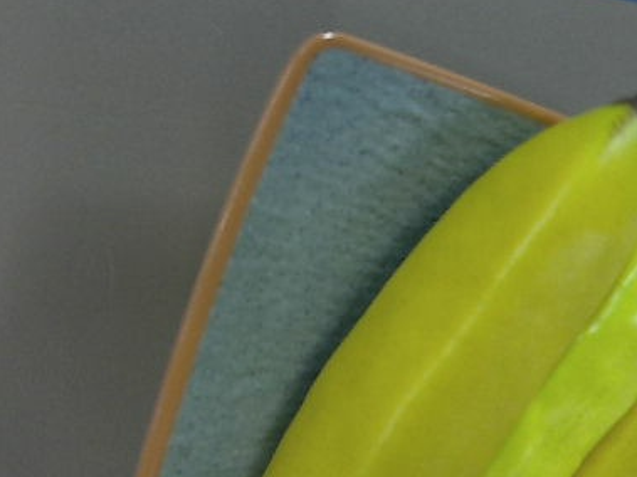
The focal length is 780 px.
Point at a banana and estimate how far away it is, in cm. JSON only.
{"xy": [410, 407], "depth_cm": 15.9}
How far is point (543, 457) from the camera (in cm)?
18.4
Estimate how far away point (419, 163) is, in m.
0.19
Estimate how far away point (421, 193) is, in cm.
18.9
